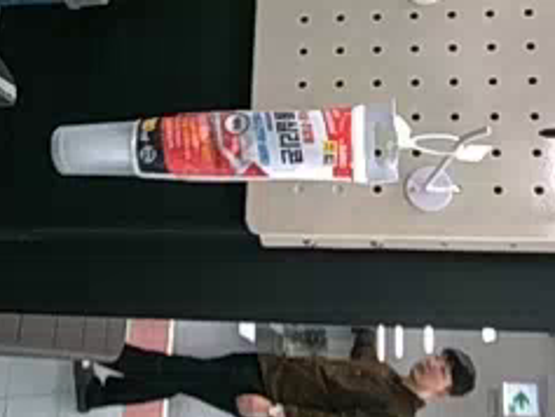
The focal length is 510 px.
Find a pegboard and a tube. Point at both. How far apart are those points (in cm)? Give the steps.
Pegboard: at (523, 66), depth ≈ 38.5 cm
Tube: at (321, 146), depth ≈ 28.9 cm
Gap in the image plane ≈ 18.8 cm
Depth gap = 38.5 − 28.9 = 9.6 cm
Straight-line distance = √(gap in the image plane² + depth gap²) = √(18.8² + 9.6²) = 21.1 cm
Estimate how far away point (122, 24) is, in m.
0.452
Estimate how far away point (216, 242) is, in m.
0.416
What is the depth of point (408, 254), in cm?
40.1
